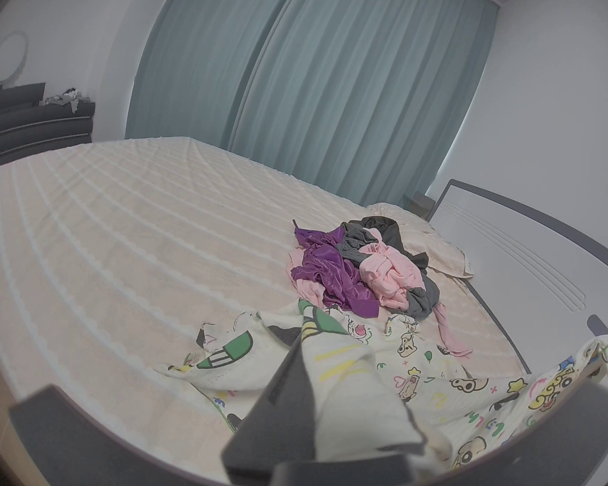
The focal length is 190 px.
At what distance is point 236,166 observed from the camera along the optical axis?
99.5 centimetres

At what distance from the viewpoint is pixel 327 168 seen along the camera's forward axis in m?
1.49

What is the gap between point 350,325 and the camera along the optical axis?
0.32 meters

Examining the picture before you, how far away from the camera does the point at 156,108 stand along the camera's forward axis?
57.02 inches

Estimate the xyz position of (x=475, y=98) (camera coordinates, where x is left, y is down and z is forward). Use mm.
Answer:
(-1377, -1169, 955)

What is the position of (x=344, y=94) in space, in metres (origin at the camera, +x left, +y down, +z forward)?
(-0.291, -1.127, 1.205)

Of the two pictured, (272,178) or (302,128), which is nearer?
(272,178)

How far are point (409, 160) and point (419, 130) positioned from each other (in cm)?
26.2

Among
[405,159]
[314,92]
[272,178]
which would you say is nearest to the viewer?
[272,178]

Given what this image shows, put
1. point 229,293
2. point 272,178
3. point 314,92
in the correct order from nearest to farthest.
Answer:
point 229,293 → point 272,178 → point 314,92

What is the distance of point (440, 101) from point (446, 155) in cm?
45.6

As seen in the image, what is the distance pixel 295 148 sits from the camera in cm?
145.5

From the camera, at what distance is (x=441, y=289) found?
622mm

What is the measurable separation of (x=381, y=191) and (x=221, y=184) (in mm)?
1337

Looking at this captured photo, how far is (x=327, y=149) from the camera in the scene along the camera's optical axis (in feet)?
4.66

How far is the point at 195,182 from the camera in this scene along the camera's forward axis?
2.091ft

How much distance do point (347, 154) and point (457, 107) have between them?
3.442 feet

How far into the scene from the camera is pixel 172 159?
754mm

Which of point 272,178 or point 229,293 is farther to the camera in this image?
point 272,178

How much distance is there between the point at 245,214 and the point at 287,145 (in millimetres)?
1126

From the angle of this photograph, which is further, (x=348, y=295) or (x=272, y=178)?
(x=272, y=178)

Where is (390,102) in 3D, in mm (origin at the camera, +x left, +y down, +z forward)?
(-646, -1070, 1172)

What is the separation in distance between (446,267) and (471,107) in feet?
4.68
